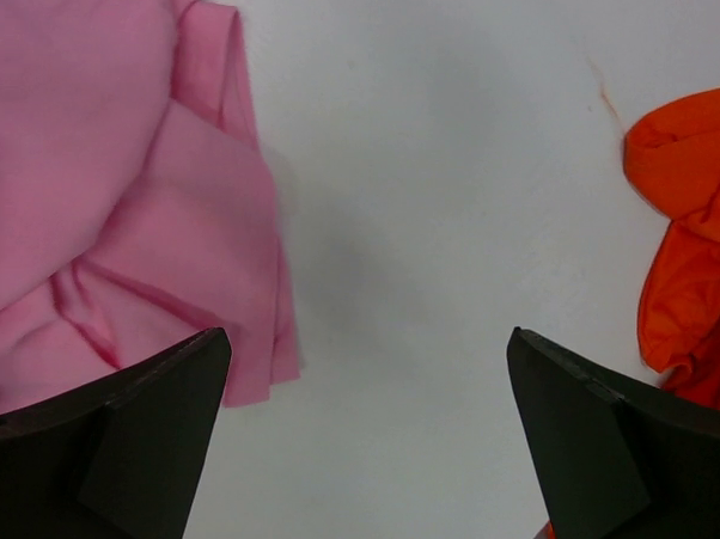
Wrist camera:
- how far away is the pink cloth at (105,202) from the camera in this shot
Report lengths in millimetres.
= 233
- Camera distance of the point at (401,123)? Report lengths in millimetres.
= 274
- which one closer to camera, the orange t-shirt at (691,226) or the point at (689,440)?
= point at (689,440)
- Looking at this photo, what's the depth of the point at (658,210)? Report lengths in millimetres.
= 370
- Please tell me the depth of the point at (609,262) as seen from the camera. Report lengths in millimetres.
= 368
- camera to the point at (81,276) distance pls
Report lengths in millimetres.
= 240
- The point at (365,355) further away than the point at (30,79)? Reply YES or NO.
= YES
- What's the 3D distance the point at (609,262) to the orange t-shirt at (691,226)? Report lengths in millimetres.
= 72
